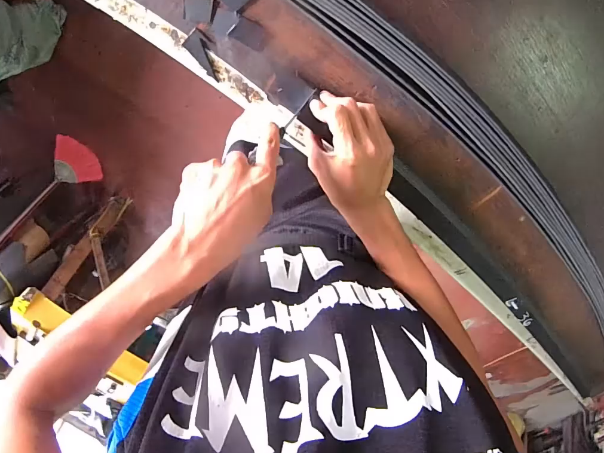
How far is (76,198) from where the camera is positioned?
5.257ft

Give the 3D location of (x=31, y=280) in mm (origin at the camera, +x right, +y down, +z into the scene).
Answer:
(-1103, 261, 1217)

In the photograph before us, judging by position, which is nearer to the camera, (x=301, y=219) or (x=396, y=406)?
(x=396, y=406)

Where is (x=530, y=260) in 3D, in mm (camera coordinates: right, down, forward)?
(368, 64, 505)

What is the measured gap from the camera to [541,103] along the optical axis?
342mm

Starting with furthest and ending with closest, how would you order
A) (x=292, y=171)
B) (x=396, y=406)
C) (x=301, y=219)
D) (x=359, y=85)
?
(x=292, y=171) > (x=301, y=219) > (x=359, y=85) > (x=396, y=406)

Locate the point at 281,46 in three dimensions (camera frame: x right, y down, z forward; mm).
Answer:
(-18, -191, 359)

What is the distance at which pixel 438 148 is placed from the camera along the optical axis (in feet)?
1.334

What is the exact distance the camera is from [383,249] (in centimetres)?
38.7

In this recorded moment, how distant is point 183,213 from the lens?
28.8 centimetres

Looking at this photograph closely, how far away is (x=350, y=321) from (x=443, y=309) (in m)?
0.159

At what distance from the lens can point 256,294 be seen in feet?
1.072

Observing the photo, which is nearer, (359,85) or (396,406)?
(396,406)

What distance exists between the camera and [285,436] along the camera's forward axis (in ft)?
0.669

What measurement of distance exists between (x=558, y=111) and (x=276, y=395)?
0.418 metres

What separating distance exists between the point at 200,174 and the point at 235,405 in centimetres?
18.2

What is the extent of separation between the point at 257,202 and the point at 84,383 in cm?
21.6

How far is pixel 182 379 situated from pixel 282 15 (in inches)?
13.71

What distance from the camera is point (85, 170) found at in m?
1.481

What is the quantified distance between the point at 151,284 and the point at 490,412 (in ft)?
0.961

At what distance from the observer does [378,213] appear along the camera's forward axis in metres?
0.389

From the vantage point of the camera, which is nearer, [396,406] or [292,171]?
[396,406]

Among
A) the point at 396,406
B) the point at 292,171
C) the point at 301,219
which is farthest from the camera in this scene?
the point at 292,171
